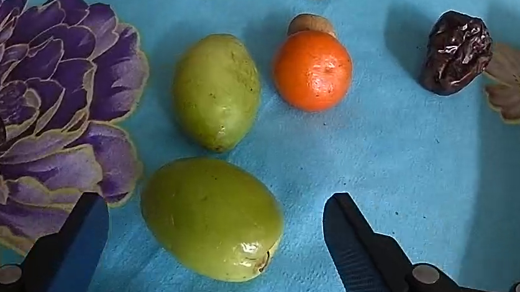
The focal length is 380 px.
<question>In this image, is the green oval fruit at column 205, row 209 narrower than 12cm? Return a boolean.</question>
<answer>True</answer>
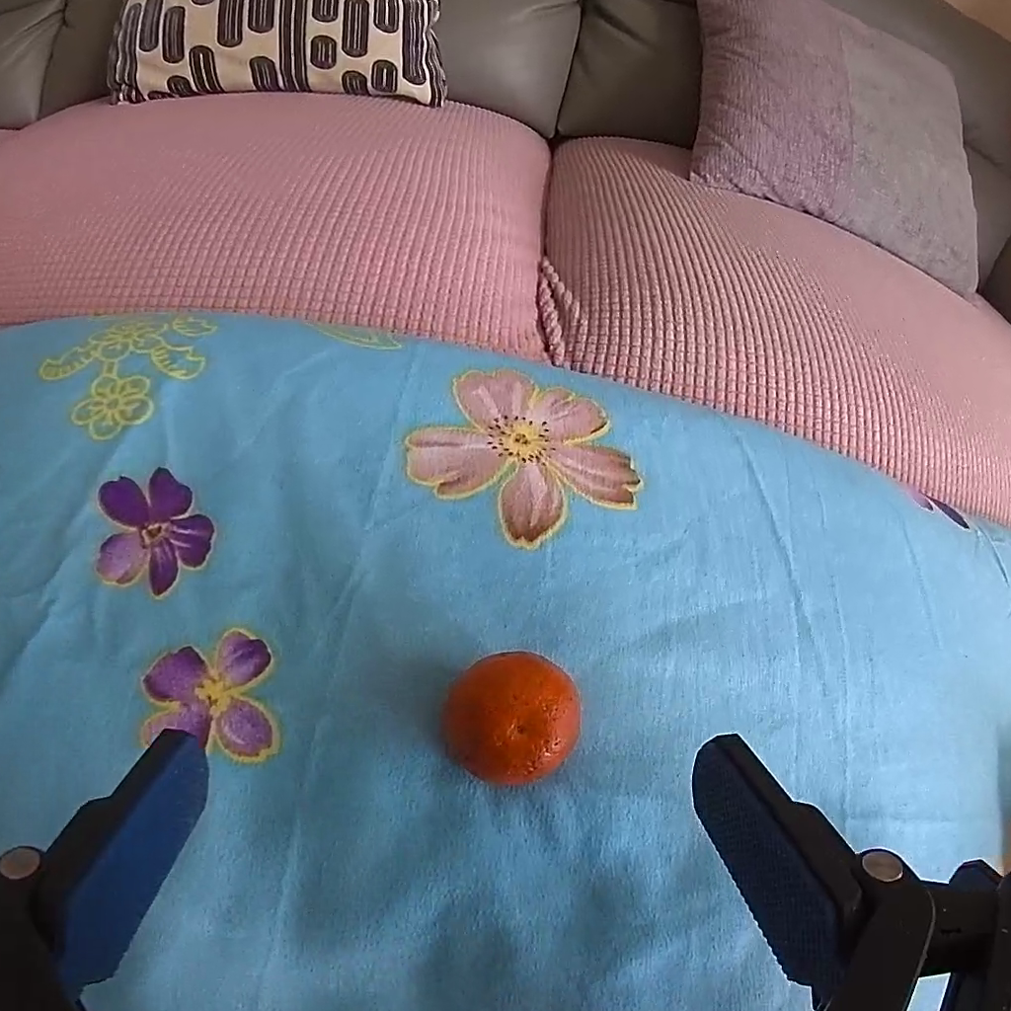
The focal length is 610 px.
<question>In this image, is the large orange narrower than 2cm? Return a boolean.</question>
<answer>False</answer>
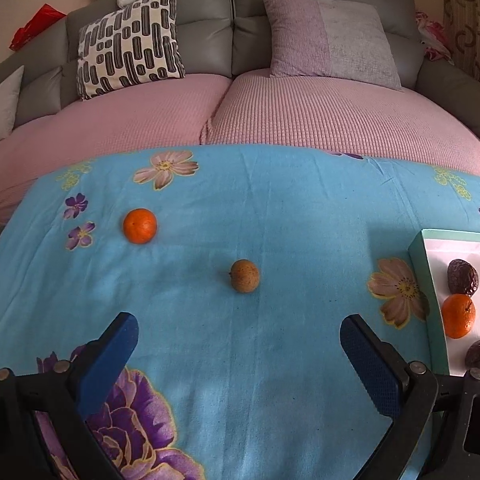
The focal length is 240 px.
<question>In this image, is the small tan fruit at column 245, row 274 narrower than 1cm? Return a boolean.</question>
<answer>False</answer>
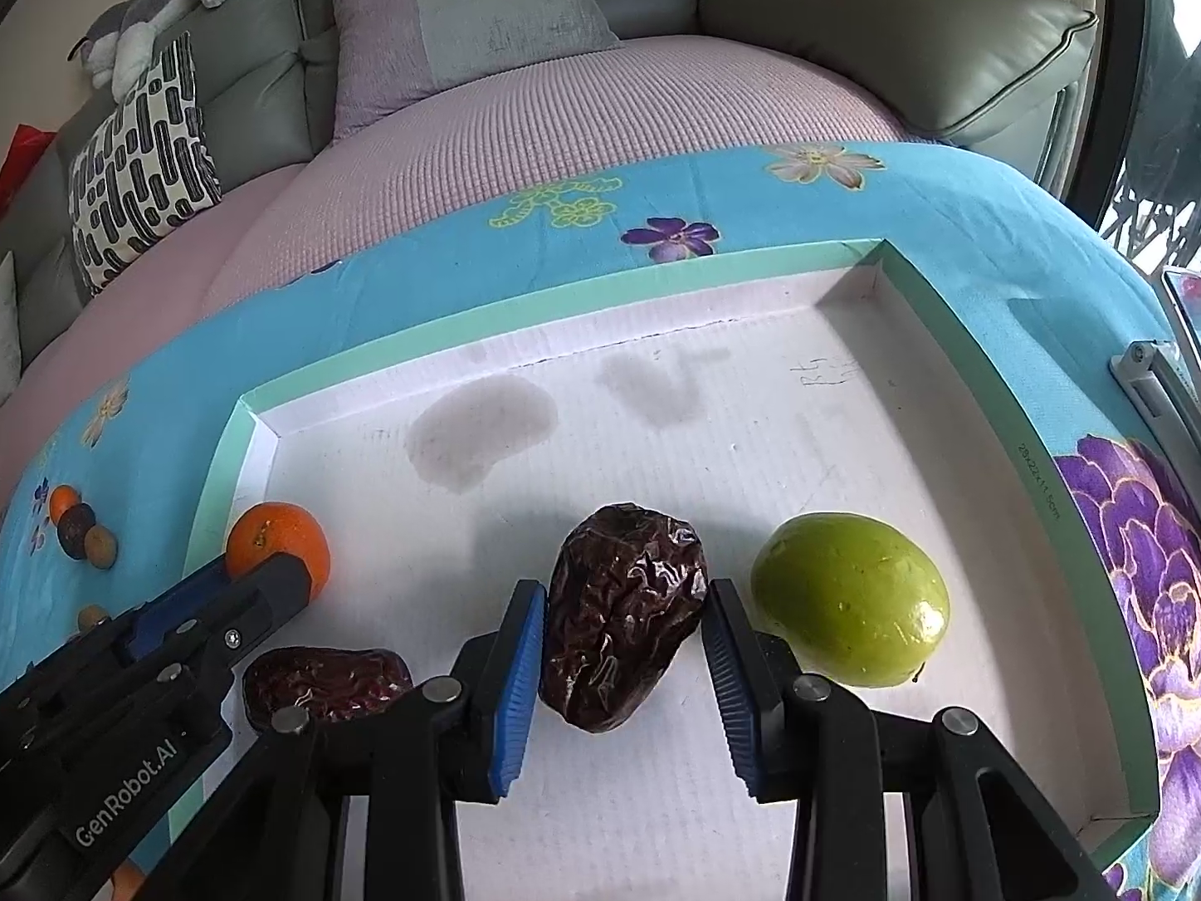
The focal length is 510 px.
<question>In this image, is the wrinkled dark-brown dried fruit at column 628, row 587 narrower than 6cm? Return a boolean.</question>
<answer>True</answer>
